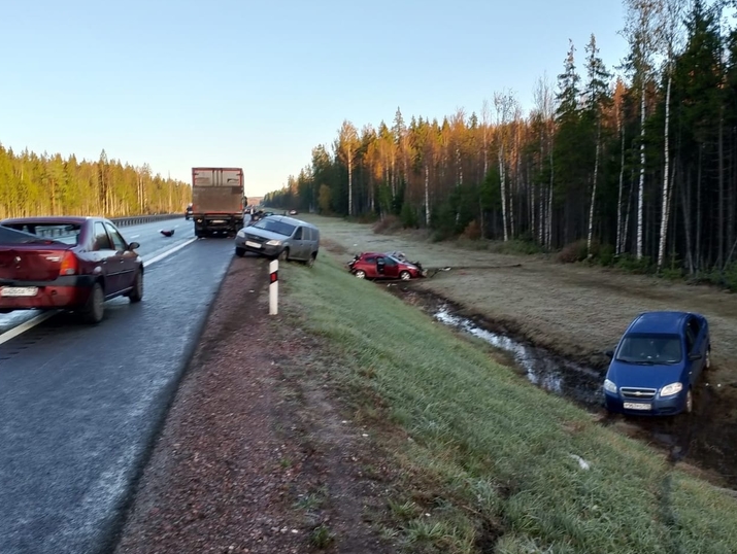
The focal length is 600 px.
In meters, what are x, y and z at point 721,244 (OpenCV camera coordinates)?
(18.33, -1.69, 30.76)

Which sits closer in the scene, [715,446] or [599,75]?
[715,446]

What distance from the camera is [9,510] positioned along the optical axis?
3.85 metres

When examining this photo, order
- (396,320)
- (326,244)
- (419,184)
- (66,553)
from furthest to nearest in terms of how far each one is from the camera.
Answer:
(419,184) > (326,244) > (396,320) > (66,553)

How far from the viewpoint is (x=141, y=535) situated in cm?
350

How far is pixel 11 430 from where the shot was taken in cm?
512

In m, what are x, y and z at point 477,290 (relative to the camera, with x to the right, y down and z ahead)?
(5.46, 0.69, 29.74)

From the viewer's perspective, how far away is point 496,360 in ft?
52.7

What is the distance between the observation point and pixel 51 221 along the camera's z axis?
9647 millimetres

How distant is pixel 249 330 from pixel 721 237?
29.9m

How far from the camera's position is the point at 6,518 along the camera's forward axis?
3757 millimetres

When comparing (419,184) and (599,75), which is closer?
(599,75)

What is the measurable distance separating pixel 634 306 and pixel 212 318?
19.0m

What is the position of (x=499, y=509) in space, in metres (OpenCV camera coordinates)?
(1.01, 1.78, 4.61)

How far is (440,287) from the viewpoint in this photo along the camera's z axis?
31309 mm

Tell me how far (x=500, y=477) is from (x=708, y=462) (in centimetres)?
683

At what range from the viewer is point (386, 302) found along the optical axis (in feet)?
71.0

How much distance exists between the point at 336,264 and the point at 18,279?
981 inches

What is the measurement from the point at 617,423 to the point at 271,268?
754cm

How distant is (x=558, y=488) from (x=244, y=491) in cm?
286

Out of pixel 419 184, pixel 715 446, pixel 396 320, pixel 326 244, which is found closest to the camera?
pixel 715 446

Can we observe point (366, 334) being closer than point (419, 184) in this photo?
Yes

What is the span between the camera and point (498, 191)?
184ft
